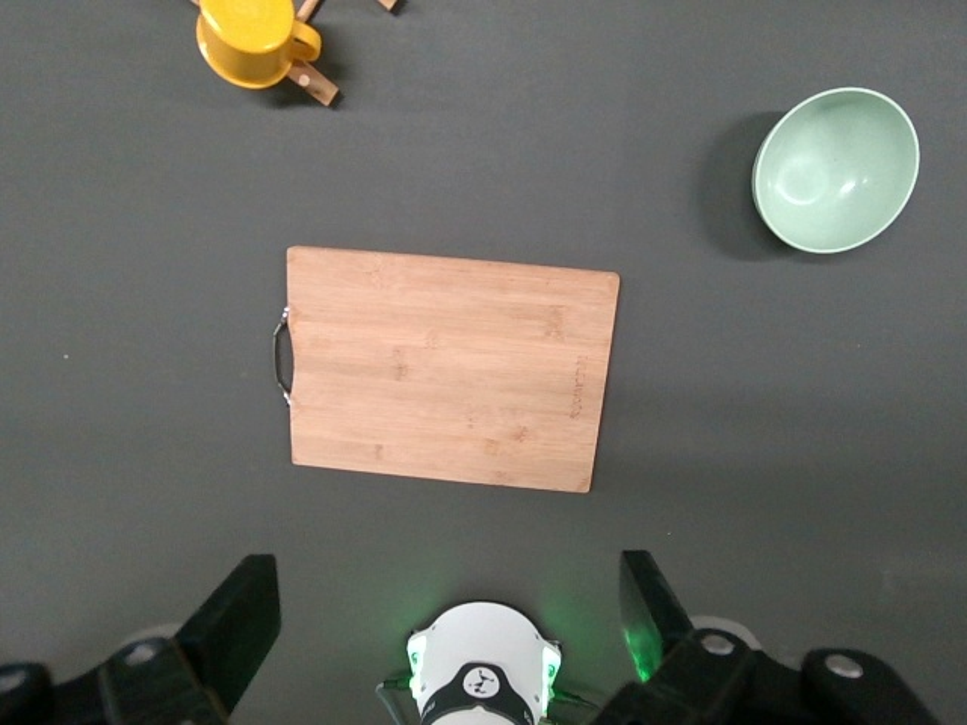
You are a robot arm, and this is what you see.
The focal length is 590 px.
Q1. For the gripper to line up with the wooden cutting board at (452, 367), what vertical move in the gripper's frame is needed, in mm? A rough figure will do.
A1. up 25 mm

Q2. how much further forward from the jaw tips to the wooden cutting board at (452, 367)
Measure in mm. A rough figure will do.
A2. 444 mm

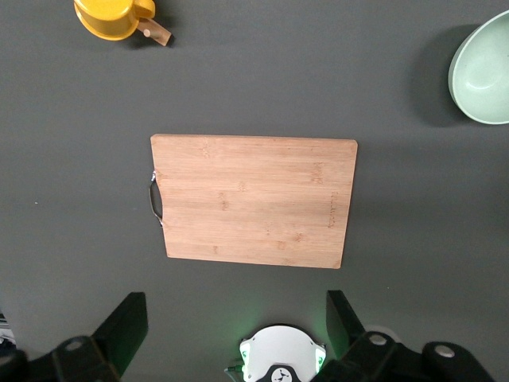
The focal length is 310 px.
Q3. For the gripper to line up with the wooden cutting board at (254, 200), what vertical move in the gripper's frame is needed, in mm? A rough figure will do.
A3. up 20 mm

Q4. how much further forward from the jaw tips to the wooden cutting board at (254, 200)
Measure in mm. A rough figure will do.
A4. 367 mm

